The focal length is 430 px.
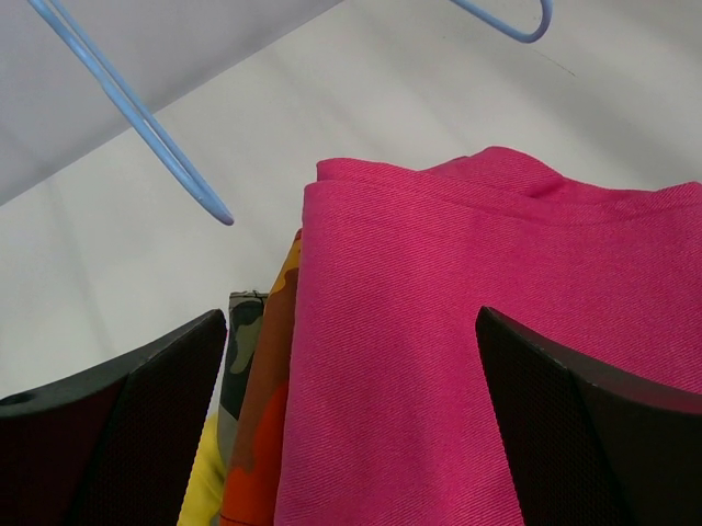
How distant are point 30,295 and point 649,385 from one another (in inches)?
25.22

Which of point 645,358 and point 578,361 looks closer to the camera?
point 578,361

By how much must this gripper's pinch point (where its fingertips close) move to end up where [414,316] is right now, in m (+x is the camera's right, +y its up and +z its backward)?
(0.031, -0.007, -0.061)

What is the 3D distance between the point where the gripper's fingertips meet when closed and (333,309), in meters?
0.053

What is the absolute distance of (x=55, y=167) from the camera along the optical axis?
2.015 feet

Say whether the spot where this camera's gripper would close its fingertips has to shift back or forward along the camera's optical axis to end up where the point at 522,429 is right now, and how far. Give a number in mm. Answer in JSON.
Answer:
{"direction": "back", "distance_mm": 39}

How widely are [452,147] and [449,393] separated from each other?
0.359m

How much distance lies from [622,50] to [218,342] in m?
0.599

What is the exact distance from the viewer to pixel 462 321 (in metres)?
0.222

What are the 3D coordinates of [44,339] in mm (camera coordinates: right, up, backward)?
(-363, -85, -496)

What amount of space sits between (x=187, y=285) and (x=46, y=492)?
449 mm

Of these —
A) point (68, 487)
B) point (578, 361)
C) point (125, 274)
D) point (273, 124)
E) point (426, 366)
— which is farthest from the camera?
point (273, 124)

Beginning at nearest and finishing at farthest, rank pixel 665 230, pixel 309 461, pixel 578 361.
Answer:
pixel 578 361, pixel 309 461, pixel 665 230

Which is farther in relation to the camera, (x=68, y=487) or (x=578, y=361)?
(x=578, y=361)

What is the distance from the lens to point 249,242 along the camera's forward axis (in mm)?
498

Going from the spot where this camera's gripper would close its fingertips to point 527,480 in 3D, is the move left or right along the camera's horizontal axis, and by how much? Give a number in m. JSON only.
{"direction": "right", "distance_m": 0.045}

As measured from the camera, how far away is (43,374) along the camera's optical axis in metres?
0.477

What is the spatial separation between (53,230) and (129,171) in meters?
0.126

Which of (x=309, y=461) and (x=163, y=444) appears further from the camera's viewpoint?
(x=309, y=461)

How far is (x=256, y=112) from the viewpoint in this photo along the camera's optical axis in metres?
0.585

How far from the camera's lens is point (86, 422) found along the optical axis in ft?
0.236

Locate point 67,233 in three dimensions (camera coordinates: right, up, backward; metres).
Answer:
(-0.377, 0.043, -0.557)

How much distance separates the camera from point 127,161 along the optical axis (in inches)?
23.27

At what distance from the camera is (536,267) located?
9.56 inches

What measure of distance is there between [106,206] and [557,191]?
0.546m

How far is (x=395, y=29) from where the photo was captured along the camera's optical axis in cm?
60.3

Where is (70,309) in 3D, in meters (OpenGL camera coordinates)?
(-0.339, -0.051, -0.506)
